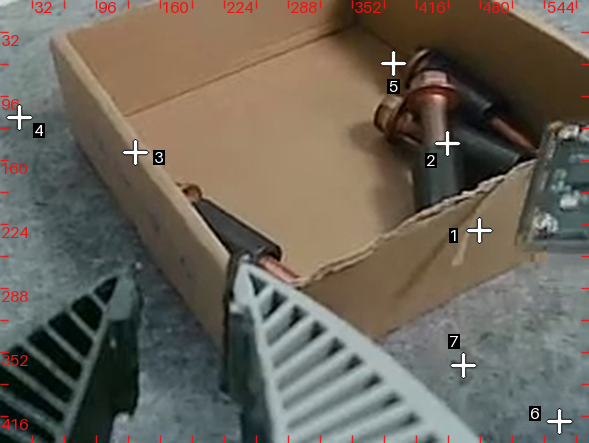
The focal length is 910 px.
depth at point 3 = 29.1 centimetres
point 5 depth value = 40.5 centimetres
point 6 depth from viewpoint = 27.7 centimetres
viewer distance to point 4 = 39.5 centimetres
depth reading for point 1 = 29.0 centimetres
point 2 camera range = 33.2 centimetres
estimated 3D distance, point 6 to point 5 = 18.3 centimetres
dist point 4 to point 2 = 18.9 centimetres
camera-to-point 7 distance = 29.1 centimetres
